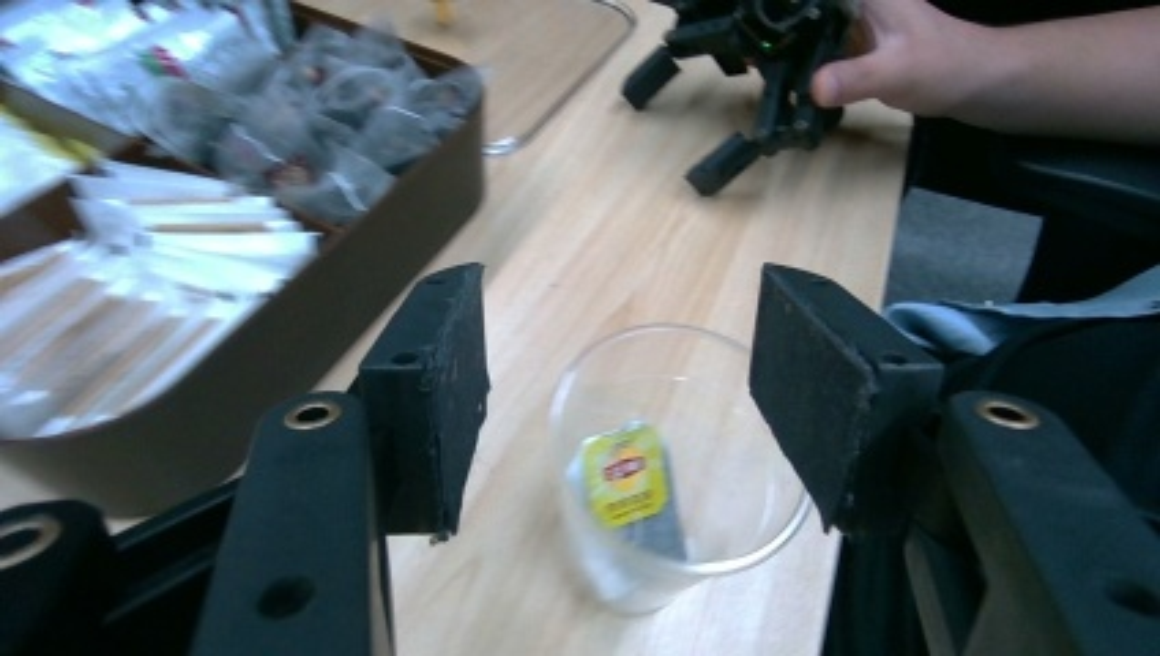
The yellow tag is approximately 2.9 centimeters in width.
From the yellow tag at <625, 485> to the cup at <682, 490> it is 3.8 centimeters.
